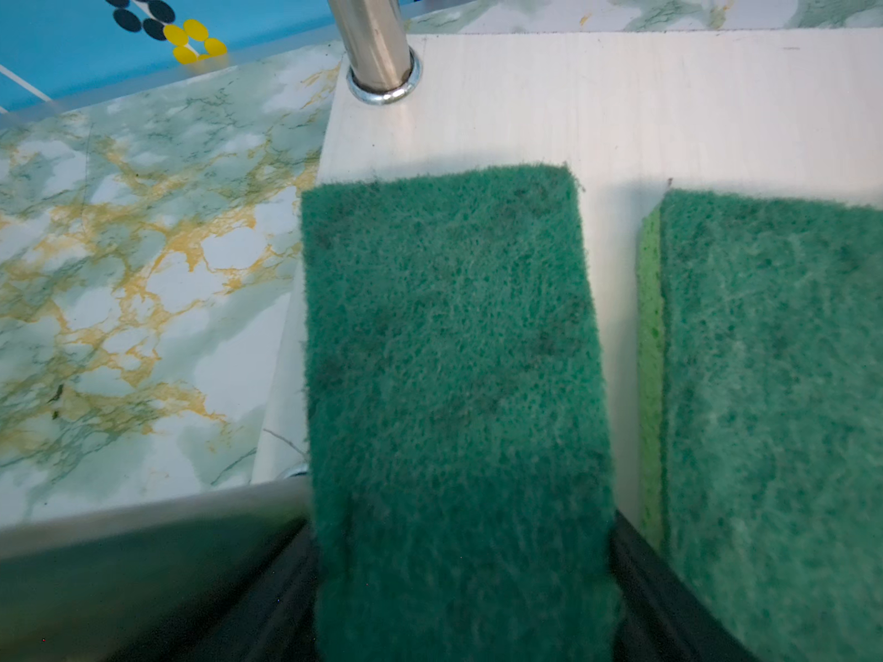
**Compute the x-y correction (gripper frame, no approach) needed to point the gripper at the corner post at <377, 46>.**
left: 3.1 centimetres / up: 10.7 centimetres

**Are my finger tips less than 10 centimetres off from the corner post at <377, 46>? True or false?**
false

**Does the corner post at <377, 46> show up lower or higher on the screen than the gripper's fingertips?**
higher

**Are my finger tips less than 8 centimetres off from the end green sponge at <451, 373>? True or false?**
true

